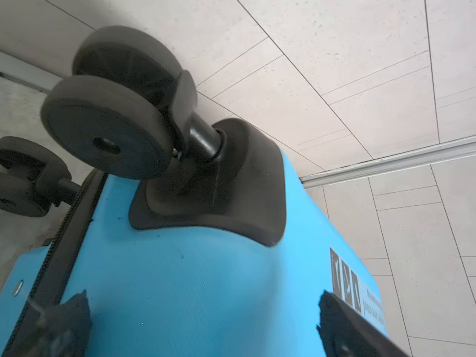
Tap the blue shell at pixel 189,253 on its right side, camera view. Does the blue shell at pixel 189,253 end up farther or closer, relative to the wheel at pixel 105,130?
A. closer
B. farther
A
If a robot wrongly reported which side of the blue shell at pixel 189,253 the wheel at pixel 105,130 is on, what did it report, left or right?
A. right
B. left
A
